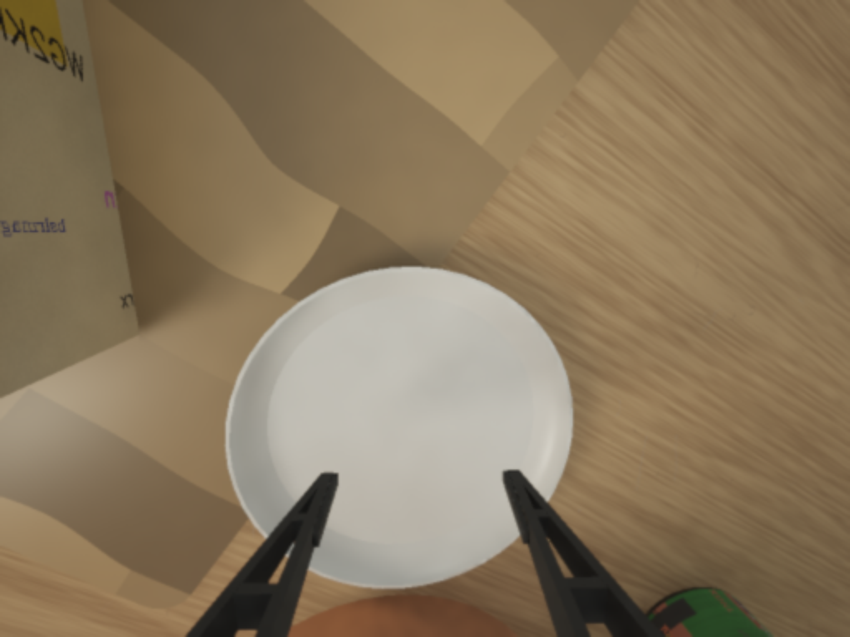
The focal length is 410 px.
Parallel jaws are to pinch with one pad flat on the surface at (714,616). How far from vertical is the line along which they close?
~90 deg
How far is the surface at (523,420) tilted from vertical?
~90 deg
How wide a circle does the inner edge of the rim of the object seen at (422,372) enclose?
~14.1 centimeters
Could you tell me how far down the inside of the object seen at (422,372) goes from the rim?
~1.2 centimeters
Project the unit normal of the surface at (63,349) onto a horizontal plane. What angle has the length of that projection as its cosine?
~0 deg
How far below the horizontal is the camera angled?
~75 deg
